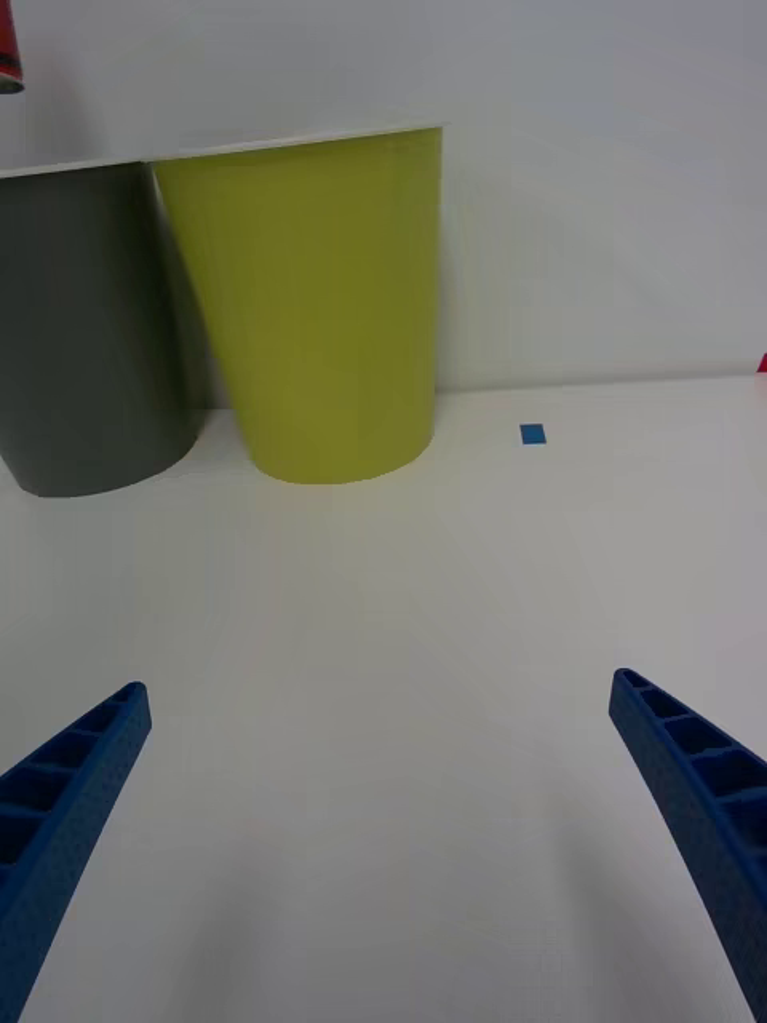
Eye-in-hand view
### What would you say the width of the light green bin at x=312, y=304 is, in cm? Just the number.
16.9

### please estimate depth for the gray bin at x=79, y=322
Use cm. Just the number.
45.6

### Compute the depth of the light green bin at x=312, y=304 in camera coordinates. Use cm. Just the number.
40.8

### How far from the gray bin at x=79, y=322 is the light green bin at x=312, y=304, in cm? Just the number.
18.2

